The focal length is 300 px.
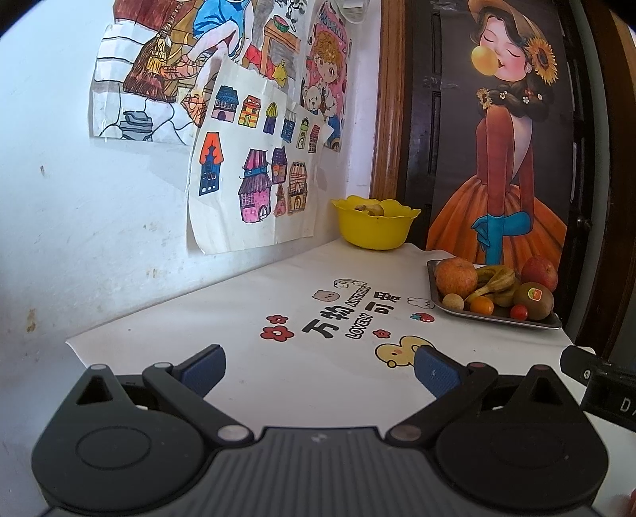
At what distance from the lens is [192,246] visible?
1.121 ft

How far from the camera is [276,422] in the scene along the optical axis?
0.169 m

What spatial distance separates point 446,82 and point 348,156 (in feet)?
1.758

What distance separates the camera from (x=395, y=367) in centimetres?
24.2

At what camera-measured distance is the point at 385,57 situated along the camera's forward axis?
0.690 m

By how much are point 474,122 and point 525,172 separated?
0.271 metres

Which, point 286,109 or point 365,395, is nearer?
point 365,395

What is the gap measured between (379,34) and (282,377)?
976 mm

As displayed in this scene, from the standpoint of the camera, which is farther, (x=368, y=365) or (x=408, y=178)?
(x=408, y=178)

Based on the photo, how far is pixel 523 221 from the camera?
91.8 cm

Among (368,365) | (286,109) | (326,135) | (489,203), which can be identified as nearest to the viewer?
(368,365)

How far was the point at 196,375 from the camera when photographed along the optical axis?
10.2cm

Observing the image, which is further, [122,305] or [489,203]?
[489,203]

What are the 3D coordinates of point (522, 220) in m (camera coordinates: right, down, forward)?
(0.777, -0.214, 0.918)

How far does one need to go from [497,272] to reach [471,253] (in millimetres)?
672

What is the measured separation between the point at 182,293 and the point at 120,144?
0.194m

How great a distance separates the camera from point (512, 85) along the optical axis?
30.56 inches

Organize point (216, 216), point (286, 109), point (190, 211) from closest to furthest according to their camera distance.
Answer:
point (190, 211) → point (216, 216) → point (286, 109)

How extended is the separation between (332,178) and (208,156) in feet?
1.479

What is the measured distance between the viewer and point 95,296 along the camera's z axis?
0.224m

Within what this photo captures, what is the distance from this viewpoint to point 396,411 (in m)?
0.187

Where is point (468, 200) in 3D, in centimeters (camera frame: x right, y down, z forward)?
(54.3, -27.8, 95.1)

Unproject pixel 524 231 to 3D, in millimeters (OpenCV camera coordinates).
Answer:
(788, -176, 927)
